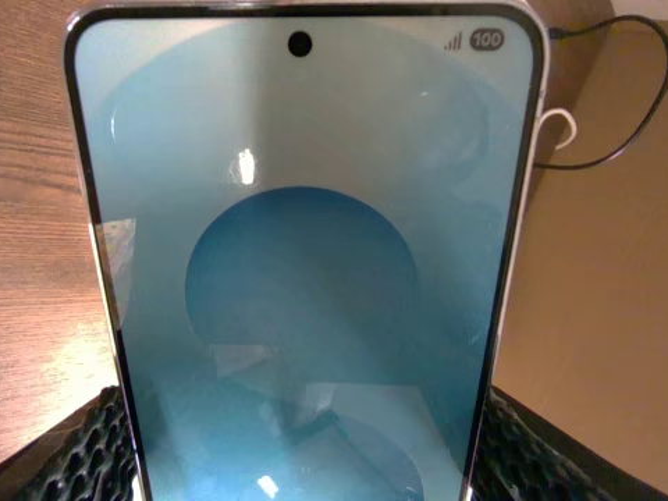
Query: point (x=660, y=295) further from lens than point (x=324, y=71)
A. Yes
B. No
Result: A
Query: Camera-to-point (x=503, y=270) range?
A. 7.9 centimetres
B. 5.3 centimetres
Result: A
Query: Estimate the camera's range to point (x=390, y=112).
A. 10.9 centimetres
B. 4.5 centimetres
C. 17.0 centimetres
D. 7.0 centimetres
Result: D
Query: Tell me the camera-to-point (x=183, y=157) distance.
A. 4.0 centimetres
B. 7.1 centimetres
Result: B
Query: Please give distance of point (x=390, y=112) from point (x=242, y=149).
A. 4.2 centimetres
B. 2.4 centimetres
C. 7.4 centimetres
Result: B
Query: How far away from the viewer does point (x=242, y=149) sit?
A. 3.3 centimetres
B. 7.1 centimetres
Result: B
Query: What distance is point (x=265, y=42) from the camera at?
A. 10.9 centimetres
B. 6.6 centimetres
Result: B
